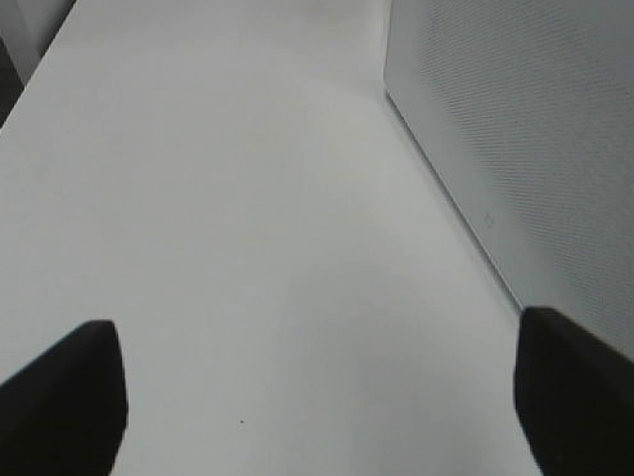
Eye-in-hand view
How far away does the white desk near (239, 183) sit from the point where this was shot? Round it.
around 48 cm

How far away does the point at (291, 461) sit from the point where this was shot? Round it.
around 35 cm

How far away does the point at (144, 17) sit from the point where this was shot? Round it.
around 61 cm

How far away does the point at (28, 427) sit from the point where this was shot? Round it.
around 9 cm

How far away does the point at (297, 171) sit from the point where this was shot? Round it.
around 48 cm

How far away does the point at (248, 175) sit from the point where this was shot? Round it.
around 48 cm

